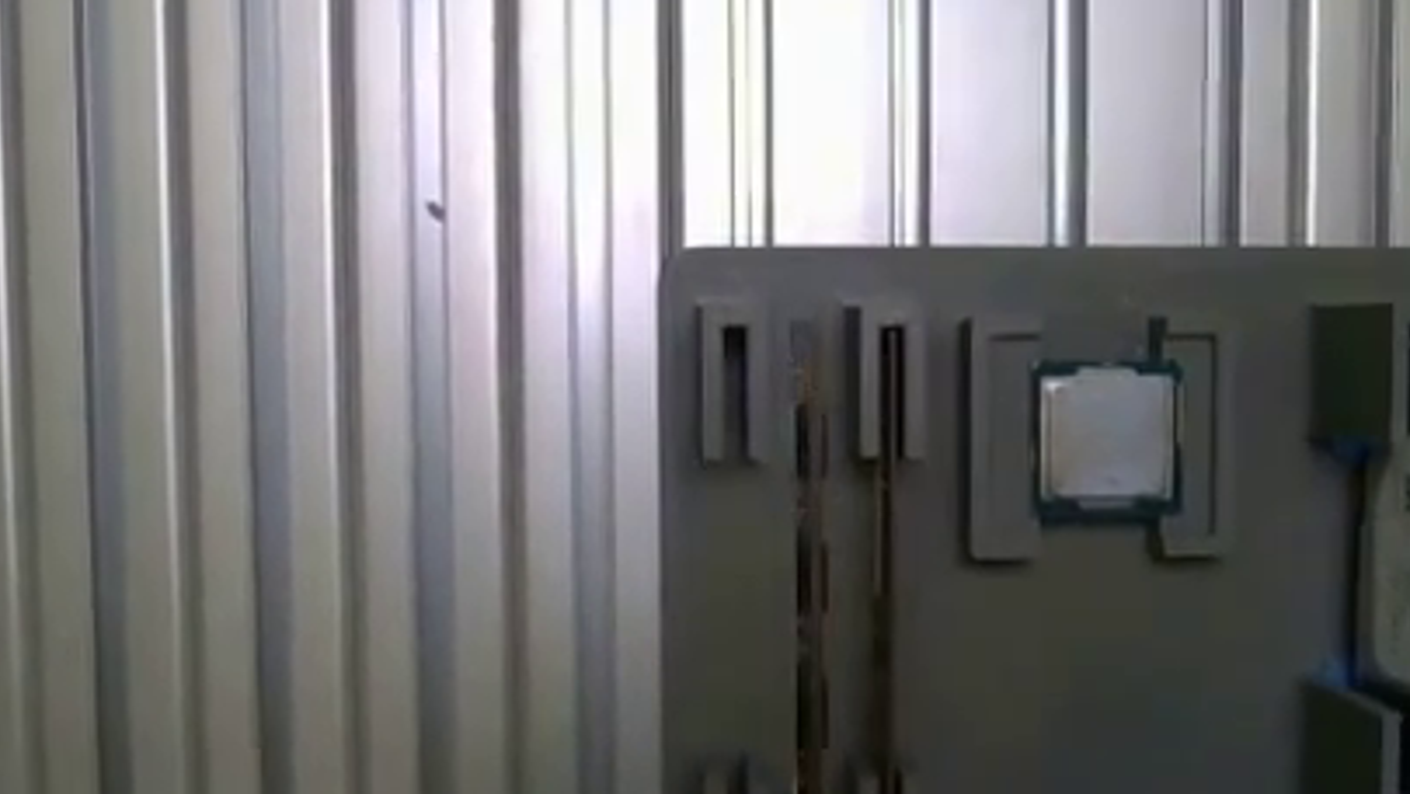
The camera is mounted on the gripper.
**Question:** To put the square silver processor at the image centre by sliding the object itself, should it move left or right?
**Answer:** left

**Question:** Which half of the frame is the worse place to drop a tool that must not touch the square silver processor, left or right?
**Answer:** right

